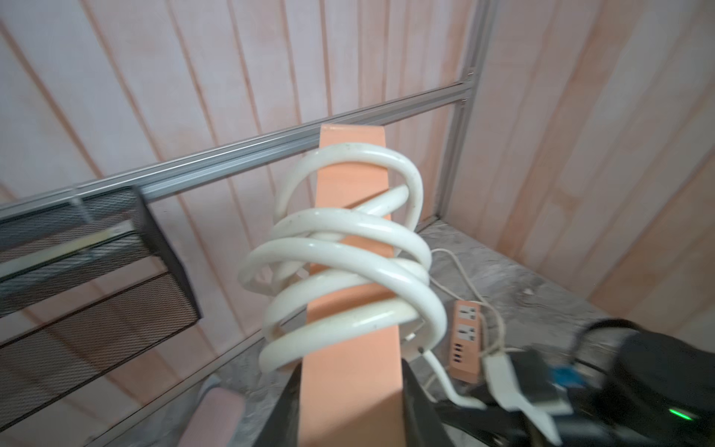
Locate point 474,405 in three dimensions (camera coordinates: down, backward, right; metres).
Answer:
(0.174, -0.262, 0.129)

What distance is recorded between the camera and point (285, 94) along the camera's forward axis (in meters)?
0.39

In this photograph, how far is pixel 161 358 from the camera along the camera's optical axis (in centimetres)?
42.2

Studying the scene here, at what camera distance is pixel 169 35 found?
0.28 metres

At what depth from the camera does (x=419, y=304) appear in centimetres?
8.0

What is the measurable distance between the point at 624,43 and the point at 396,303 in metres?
0.69

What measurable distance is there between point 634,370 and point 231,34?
516 millimetres

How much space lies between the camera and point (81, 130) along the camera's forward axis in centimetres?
26.4

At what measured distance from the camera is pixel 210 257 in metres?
0.42

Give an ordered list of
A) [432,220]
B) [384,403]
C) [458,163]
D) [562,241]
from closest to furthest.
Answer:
[384,403]
[562,241]
[458,163]
[432,220]

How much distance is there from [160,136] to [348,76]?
1.023 feet

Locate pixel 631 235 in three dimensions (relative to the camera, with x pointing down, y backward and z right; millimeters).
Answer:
(14, -538, 604)

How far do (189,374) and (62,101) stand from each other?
0.44 m

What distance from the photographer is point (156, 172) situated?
0.29 meters

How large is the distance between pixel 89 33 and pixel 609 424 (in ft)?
1.95

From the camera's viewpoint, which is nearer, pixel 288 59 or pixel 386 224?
pixel 386 224

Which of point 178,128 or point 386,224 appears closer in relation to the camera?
point 386,224

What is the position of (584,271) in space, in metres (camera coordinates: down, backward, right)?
(0.100, -0.627, 0.586)

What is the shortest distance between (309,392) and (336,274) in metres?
0.03

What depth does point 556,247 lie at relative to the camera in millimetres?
654

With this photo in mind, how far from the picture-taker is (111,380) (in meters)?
0.38

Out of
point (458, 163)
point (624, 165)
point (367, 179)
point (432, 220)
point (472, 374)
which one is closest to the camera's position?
point (367, 179)

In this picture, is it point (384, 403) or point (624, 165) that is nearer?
point (384, 403)
